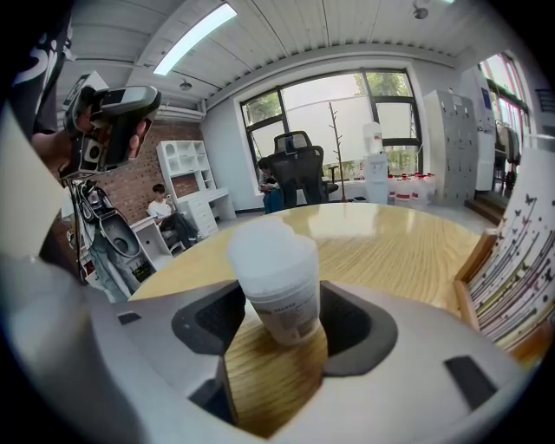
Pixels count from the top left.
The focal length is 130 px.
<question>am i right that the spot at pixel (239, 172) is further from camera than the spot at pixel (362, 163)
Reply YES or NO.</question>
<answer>YES</answer>
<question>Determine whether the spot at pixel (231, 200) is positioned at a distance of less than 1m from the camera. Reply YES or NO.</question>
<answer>NO</answer>
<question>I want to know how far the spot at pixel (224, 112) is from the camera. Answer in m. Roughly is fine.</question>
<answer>approximately 2.4m</answer>
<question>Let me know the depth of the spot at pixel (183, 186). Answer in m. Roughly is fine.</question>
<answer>approximately 2.4m</answer>
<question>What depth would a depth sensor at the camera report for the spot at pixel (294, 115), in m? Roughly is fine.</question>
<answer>approximately 2.3m</answer>
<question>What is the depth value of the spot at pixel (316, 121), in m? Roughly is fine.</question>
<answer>approximately 2.2m</answer>
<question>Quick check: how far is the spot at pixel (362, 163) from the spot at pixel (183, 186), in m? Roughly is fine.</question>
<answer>approximately 3.7m</answer>
